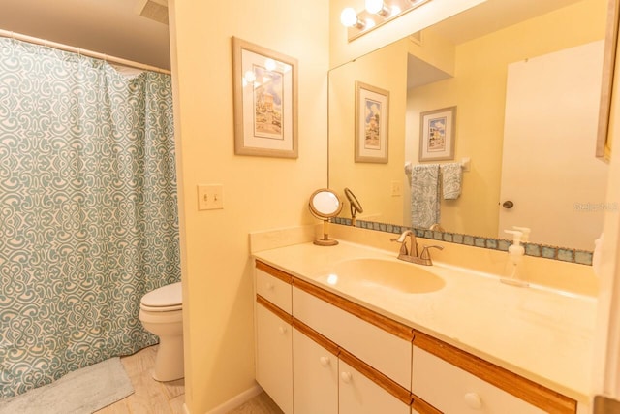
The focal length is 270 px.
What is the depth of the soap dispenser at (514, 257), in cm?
94.8
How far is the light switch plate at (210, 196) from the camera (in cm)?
126.3
